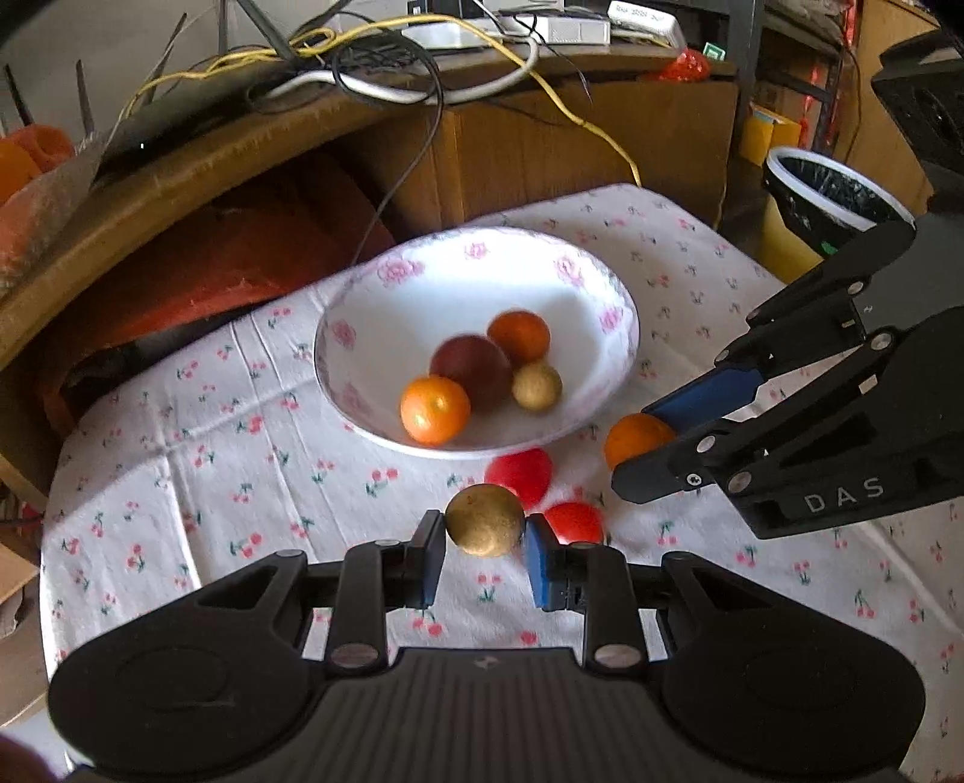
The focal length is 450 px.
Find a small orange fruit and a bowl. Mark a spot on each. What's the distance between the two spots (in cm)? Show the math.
Small orange fruit: pixel (433, 409), depth ≈ 18.4 cm
Bowl: pixel (433, 289), depth ≈ 29.4 cm
Gap across the image ≈ 8.4 cm
Depth gap = 29.4 - 18.4 = 11.0 cm
Straight-line distance = √(gap across the image² + depth gap²) = √(8.4² + 11.0²) = 13.8 cm
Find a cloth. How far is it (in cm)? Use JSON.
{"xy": [219, 461], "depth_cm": 22.9}
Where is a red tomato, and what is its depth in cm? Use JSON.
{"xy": [523, 474], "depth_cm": 19.5}
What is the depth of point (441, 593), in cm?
18.5
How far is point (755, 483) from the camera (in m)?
0.093
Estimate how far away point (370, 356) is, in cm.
26.1
